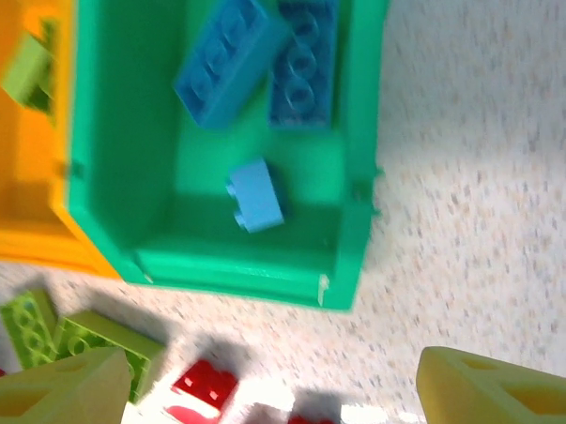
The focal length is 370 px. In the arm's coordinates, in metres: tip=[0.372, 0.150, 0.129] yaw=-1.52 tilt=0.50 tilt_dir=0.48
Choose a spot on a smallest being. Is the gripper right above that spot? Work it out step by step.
Smallest being: pixel (256, 194)
Spot straight below the gripper: (311, 298)
Gap right in the picture: about -0.025 m
Gap up in the picture: about 0.050 m
Picture right, in the arm's axes = (cos(yaw), sin(yaw)) = (cos(-1.52), sin(-1.52)) = (0.051, -0.999)
Picture up, in the arm's axes = (-sin(yaw), cos(yaw)) = (0.999, 0.051)
Move = gap right * picture right + gap up * picture up = -0.025 * (0.051, -0.999) + 0.050 * (0.999, 0.051) = (0.049, 0.028) m
New position = tip + move = (0.372, 0.150) + (0.049, 0.028) = (0.421, 0.178) m
Distance to move = sqrt(0.049^2 + 0.028^2) = 0.056 m
Lined up (within 0.02 m)? 0.056 >= 0.02, so no
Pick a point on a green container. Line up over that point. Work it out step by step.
Green container: pixel (247, 267)
Spot straight below the gripper: (311, 298)
Gap right in the picture: about -0.028 m
Gap up in the picture: about 0.015 m
Picture right, in the arm's axes = (cos(yaw), sin(yaw)) = (cos(-1.52), sin(-1.52)) = (0.051, -0.999)
Picture up, in the arm's axes = (-sin(yaw), cos(yaw)) = (0.999, 0.051)
Move = gap right * picture right + gap up * picture up = -0.028 * (0.051, -0.999) + 0.015 * (0.999, 0.051) = (0.014, 0.029) m
New position = tip + move = (0.372, 0.150) + (0.014, 0.029) = (0.386, 0.179) m
Distance to move = sqrt(0.014^2 + 0.029^2) = 0.032 m
Lined up to begin with (within 0.02 m)? 0.032 >= 0.02, so no
